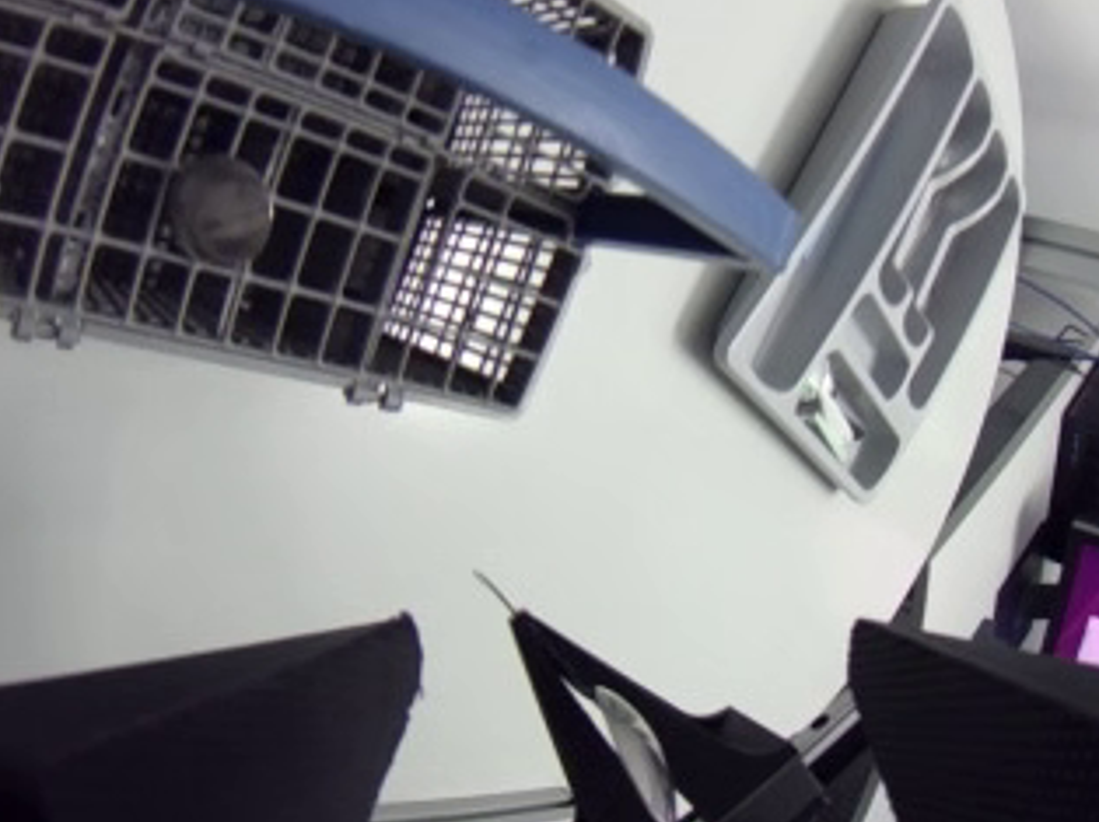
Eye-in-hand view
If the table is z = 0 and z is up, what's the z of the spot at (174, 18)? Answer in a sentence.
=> It's 4.8 inches up.
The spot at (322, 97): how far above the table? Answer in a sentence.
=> Its height is 4.7 inches.
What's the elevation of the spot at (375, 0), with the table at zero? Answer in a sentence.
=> Its height is 8.6 inches.
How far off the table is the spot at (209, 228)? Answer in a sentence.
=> Its height is 5.4 inches.
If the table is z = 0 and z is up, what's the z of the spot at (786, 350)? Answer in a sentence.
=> It's 0.6 inches up.
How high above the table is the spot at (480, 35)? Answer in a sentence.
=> It's 8.6 inches up.
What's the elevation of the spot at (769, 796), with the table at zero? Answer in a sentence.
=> Its height is 9.9 inches.
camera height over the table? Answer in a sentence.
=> The camera is at 12.9 inches.
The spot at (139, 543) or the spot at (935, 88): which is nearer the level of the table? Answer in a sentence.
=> The spot at (139, 543) is lower.
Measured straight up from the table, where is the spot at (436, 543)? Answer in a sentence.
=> It's 0.0 inches up.
